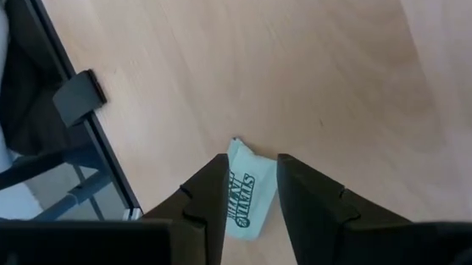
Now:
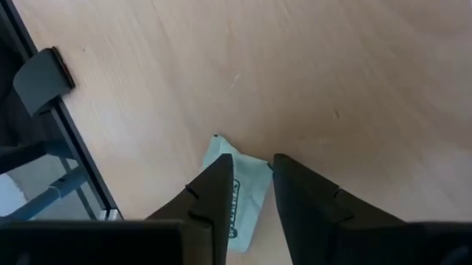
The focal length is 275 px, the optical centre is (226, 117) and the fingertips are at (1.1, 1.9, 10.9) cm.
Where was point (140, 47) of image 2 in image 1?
[163, 69]
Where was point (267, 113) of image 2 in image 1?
[269, 122]
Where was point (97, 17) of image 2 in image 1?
[128, 45]
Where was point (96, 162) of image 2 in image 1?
[121, 165]
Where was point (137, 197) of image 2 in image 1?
[159, 196]
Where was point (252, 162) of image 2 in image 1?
[264, 161]
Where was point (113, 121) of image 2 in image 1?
[138, 130]
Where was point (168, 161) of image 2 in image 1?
[185, 162]
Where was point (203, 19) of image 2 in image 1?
[215, 48]
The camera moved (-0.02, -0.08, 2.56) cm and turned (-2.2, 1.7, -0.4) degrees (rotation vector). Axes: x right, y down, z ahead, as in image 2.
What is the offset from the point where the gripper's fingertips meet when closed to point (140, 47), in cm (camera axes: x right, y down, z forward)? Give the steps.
Match in image 1: (163, 69)
Lens distortion: small
With the camera's turn undone = (163, 69) rotated by (2.2, -1.7, 0.4) degrees = (154, 57)
Parallax in x = 154 - 140 = 14 px
Pixels from centre = 154 - 226 = -72 px
Depth = (focal length * move right - pixels from centre * move ahead) / parallax = (275 * (-0.02) - (-72) * 2.56) / 14 = (-5.5 - (-184.32)) / 14 = 178.82 / 14 = 12.8 cm
Right of the camera = (x - centre x) * depth / focal length = (140 - 226) * 12.8 / 275 = -4.0 cm
Down from the camera = (y - centre y) * depth / focal length = (47 - 117) * 12.8 / 275 = -3.3 cm
From the fingertips = (right, down, depth) - fingertips = (-4.0, -3.3, 12.8) - (1.1, 1.9, 10.9) = (-5.1, -5.2, 1.9) cm
Would the fingertips close on that exact spot? no
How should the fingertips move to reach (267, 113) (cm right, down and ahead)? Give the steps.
Match in image 1: (269, 122)
Lens distortion: small
With the camera's turn undone = (269, 122) rotated by (2.2, -1.7, 0.4) degrees = (261, 112)
Parallax in x = 261 - 267 = -6 px, too small to triangulate
Estimated depth: about 10.1 cm
Right of the camera = (x - centre x) * depth / focal length = (267 - 226) * 10.1 / 275 = 1.5 cm
Down from the camera = (y - centre y) * depth / focal length = (113 - 117) * 10.1 / 275 = -0.1 cm
From the fingertips = (right, down, depth) - fingertips = (1.5, -0.1, 10.1) - (1.1, 1.9, 10.9) = (0.4, -2.0, -0.8) cm
Would the fingertips close on that exact spot? no
